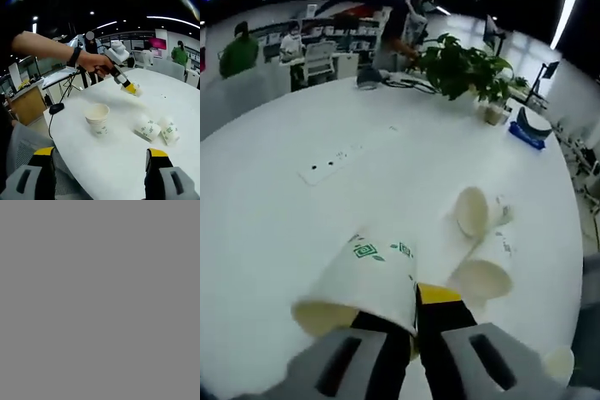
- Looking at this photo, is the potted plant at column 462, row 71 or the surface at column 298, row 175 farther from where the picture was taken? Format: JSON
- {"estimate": "potted plant at column 462, row 71"}
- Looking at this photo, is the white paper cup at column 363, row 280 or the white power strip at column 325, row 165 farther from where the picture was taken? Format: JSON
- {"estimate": "white power strip"}
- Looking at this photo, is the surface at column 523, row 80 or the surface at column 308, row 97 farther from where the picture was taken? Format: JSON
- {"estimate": "surface at column 523, row 80"}
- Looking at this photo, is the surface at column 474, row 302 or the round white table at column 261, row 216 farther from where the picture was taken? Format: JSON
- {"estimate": "round white table at column 261, row 216"}
